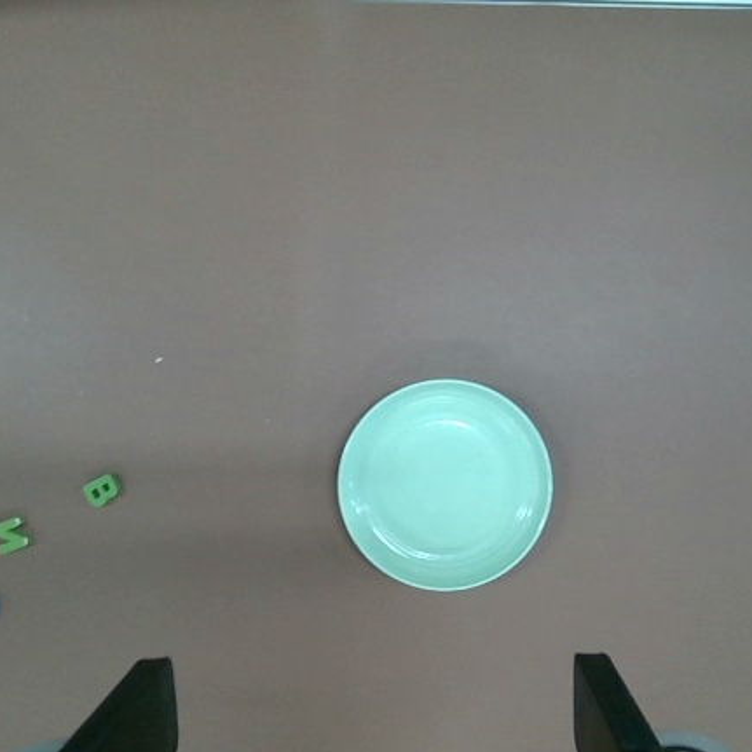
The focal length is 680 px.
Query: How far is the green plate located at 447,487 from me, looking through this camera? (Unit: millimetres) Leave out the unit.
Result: 647
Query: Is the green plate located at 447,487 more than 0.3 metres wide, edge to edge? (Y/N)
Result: N
